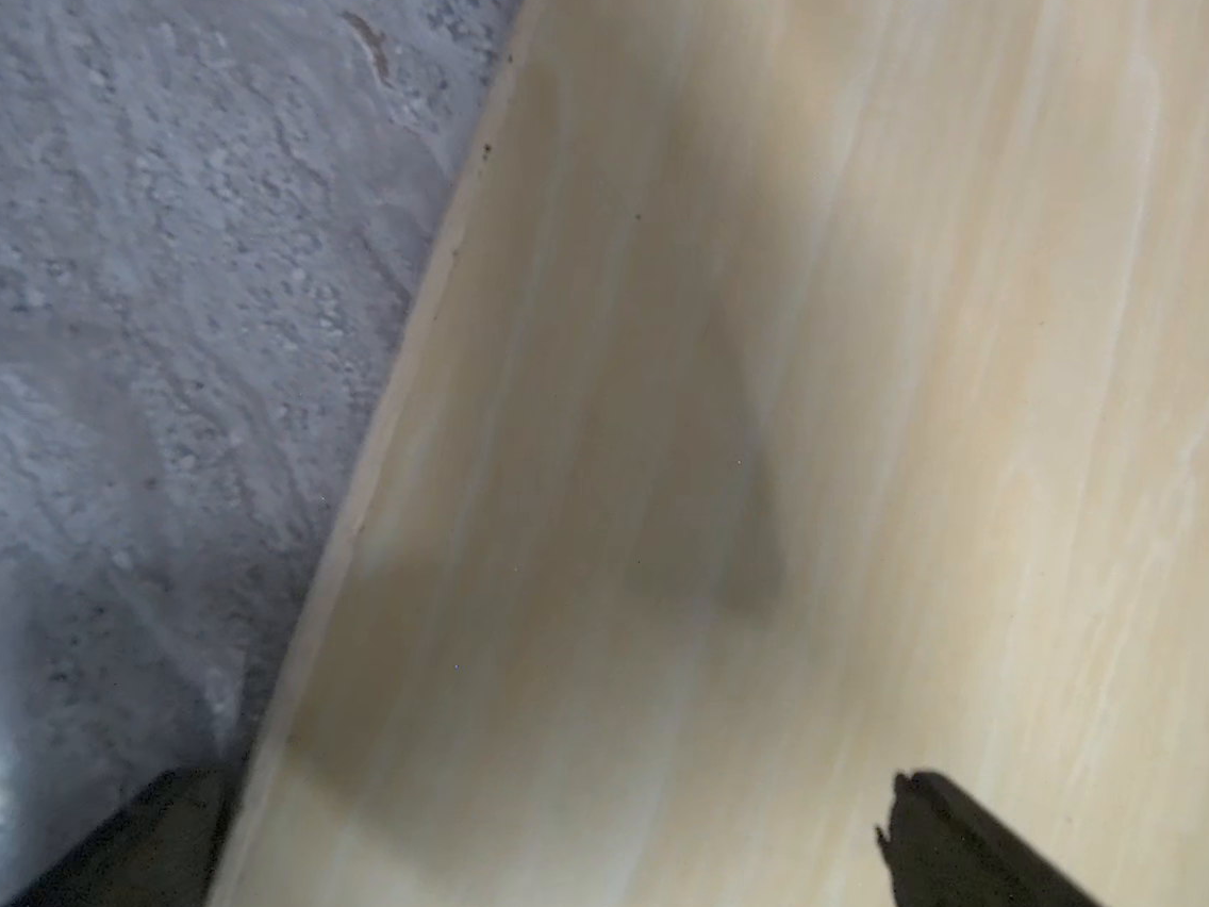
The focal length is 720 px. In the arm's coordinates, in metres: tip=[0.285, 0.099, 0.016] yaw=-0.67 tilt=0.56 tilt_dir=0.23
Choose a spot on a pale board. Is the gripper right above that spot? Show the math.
Pale board: at (946, 414)
Spot straight below the gripper: (528, 771)
Offset right in the picture ~ 0.081 m
Offset up in the picture ~ 0.049 m
Picture right, in the arm's axes = (cos(yaw), sin(yaw)) = (cos(-0.67), sin(-0.67)) = (0.784, -0.621)
Picture up, in the arm's axes = (-sin(yaw), cos(yaw)) = (0.621, 0.784)
Move = offset right * picture right + offset up * picture up = 0.081 * (0.784, -0.621) + 0.049 * (0.621, 0.784) = (0.094, -0.012) m
New position = tip + move = (0.285, 0.099) + (0.094, -0.012) = (0.379, 0.087) m
Distance to move = sqrt(0.094**2 + (-0.012)**2) = 0.095 m
Lined up (within 0.02 m)? 0.095 >= 0.02, so no
